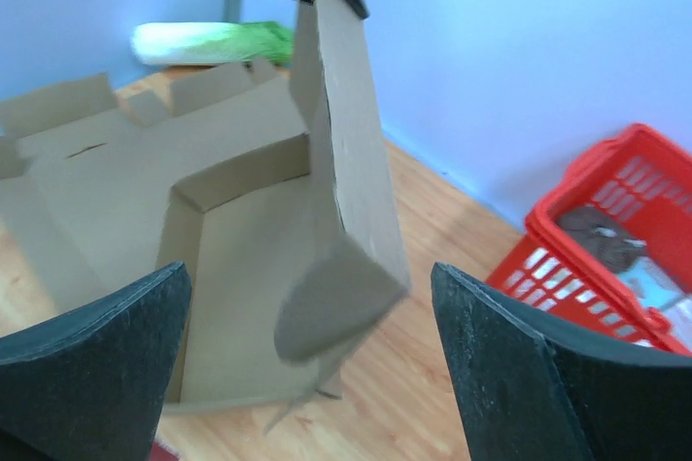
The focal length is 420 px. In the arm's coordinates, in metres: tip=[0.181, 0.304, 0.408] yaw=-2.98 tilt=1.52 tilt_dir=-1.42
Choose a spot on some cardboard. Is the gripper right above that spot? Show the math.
Cardboard: pixel (234, 183)
Spot straight below the gripper: (234, 449)
Error right in the image ≈ -0.038 m
Error up in the image ≈ 0.284 m
Image right, in the arm's axes = (cos(yaw), sin(yaw)) = (cos(-2.98), sin(-2.98)) = (-0.987, -0.161)
Image up, in the arm's axes = (-sin(yaw), cos(yaw)) = (0.161, -0.987)
Move = error right × image right + error up × image up = -0.038 × (-0.987, -0.161) + 0.284 × (0.161, -0.987) = (0.083, -0.274) m
New position = tip + move = (0.181, 0.304) + (0.083, -0.274) = (0.264, 0.030) m
Length of the move = √(0.083² + (-0.274)²) = 0.286 m
Lined up (within 0.02 m)? 0.286 ≥ 0.02, so no
